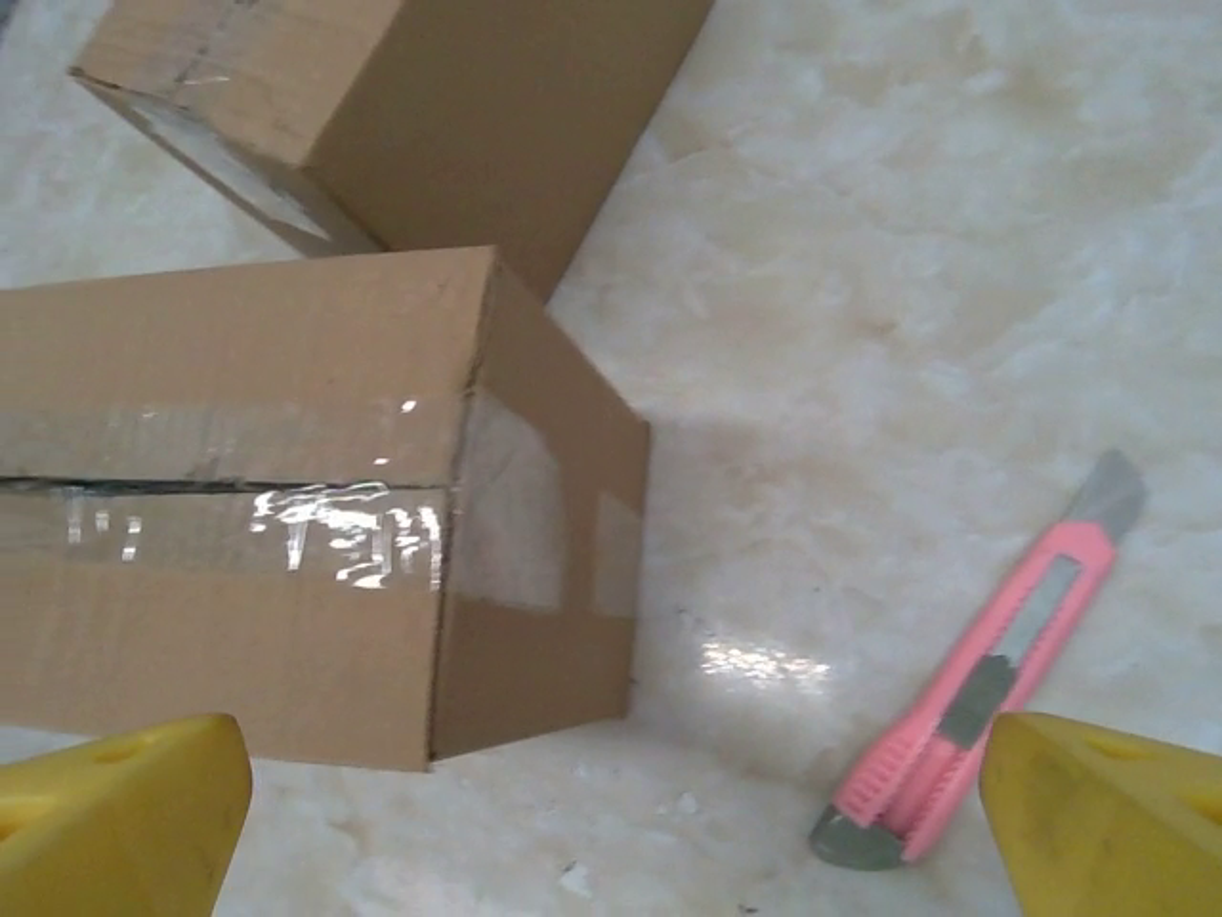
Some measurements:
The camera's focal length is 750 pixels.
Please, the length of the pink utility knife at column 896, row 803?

roughly 18.5 cm

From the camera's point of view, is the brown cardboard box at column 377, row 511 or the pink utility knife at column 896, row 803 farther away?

the pink utility knife

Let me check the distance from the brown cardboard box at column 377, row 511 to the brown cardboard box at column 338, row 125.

roughly 13.4 cm

